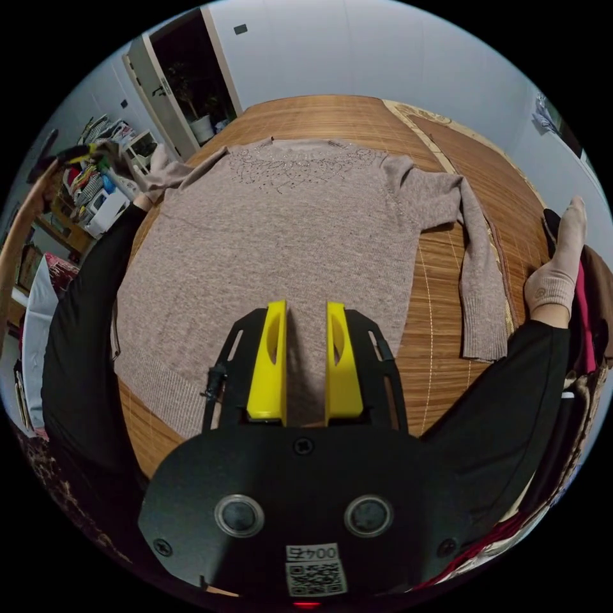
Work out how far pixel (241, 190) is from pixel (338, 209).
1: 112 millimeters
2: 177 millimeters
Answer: 2
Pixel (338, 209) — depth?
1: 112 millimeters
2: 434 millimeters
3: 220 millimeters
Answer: 3
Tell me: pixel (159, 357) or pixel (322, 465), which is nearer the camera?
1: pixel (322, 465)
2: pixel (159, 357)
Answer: 1
